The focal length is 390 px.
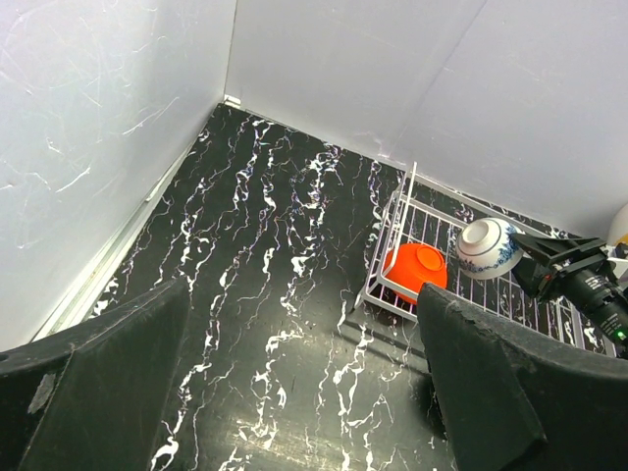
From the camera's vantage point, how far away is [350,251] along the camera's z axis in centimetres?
70.3

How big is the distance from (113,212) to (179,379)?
0.901 ft

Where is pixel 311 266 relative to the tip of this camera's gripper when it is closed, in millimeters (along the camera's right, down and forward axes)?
(10, 29, 510)

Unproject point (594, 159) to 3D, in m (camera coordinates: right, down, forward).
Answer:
(0.604, -0.166, 0.798)

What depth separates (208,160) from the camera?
2.406 feet

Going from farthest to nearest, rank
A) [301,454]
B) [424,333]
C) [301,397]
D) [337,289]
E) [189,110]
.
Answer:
[189,110] > [337,289] > [301,397] > [301,454] > [424,333]

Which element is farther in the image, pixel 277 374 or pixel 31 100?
pixel 277 374

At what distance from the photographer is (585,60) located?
67.2 cm

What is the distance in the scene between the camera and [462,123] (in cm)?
80.1

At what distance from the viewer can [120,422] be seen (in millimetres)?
92

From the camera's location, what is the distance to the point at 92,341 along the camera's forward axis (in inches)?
3.30

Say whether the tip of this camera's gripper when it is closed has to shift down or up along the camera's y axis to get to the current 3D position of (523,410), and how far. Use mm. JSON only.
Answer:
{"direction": "down", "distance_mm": 17}

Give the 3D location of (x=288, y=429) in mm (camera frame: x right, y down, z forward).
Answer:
(-23, 249, 498)

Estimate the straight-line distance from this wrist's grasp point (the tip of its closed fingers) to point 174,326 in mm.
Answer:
49

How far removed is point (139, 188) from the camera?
0.640 meters

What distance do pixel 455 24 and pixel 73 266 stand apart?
0.737 metres

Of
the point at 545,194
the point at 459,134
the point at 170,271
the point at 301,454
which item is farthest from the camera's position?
the point at 545,194

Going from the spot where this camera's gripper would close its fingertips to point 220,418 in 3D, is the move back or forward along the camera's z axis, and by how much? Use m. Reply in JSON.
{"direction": "forward", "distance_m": 0.332}

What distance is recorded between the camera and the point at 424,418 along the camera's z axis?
0.559 m

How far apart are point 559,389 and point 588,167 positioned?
0.948 metres

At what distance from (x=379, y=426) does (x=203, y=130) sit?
623 millimetres

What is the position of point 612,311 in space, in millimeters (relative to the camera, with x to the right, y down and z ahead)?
(411, 99, 510)

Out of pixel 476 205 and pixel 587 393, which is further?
pixel 476 205

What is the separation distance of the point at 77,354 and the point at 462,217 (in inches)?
34.60

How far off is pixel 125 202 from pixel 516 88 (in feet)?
2.425

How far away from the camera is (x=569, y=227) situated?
933 mm

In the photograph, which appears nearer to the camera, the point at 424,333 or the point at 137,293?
the point at 424,333
